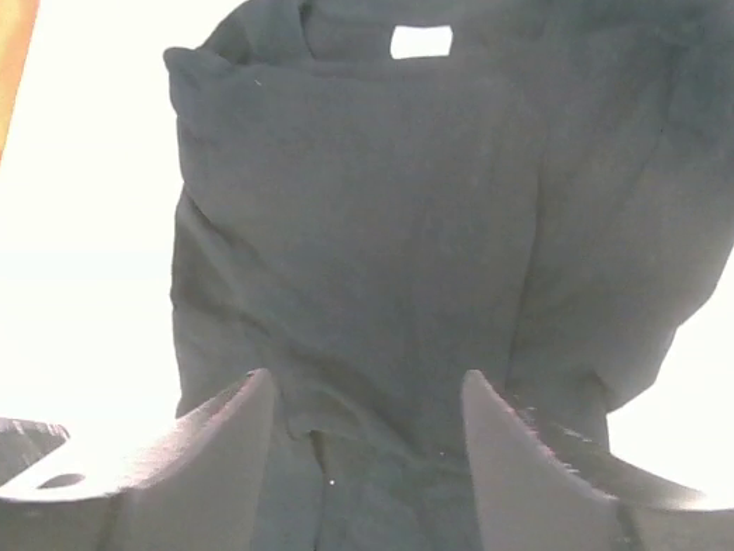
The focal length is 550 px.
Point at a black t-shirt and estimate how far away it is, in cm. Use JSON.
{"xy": [515, 207], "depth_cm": 29.6}
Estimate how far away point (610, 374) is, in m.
0.280
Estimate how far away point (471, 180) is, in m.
0.305
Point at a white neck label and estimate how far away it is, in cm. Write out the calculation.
Pixel: (412, 42)
Edges: (391, 42), (452, 42)
Size in the image = 452 - 391 = 61 px
Real size: about 3.8 cm
Depth = focal length * real size / size in the image = 550 * 3.8 / 61 = 34.3 cm
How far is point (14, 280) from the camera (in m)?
0.460
